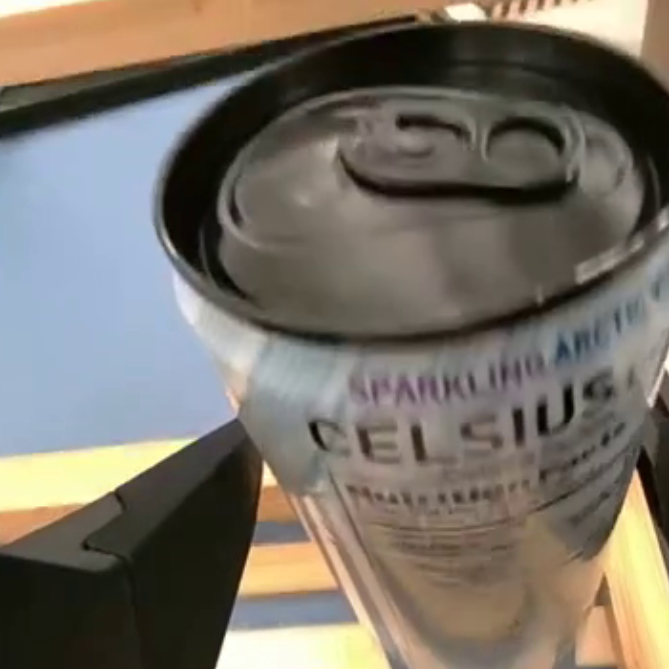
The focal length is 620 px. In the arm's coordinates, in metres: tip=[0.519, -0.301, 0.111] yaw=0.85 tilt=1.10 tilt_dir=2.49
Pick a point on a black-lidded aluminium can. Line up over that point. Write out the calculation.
Black-lidded aluminium can: pixel (427, 211)
Where the gripper would land: (465, 446)
Gap right in the picture ≈ -0.001 m
Gap up in the picture ≈ 0.001 m
Picture right, in the arm's axes = (cos(yaw), sin(yaw)) = (cos(0.85), sin(0.85)) = (0.660, 0.751)
Picture up, in the arm's axes = (-sin(yaw), cos(yaw)) = (-0.751, 0.660)
Move = gap right × picture right + gap up × picture up = -0.001 × (0.660, 0.751) + 0.001 × (-0.751, 0.660) = (-0.001, 0.000) m
New position = tip + move = (0.519, -0.301) + (-0.001, 0.000) = (0.518, -0.301) m
Length of the move = √((-0.001)² + 0.000²) = 0.001 m
Lined up before moving (within 0.02 m)? 0.001 < 0.02, so yes
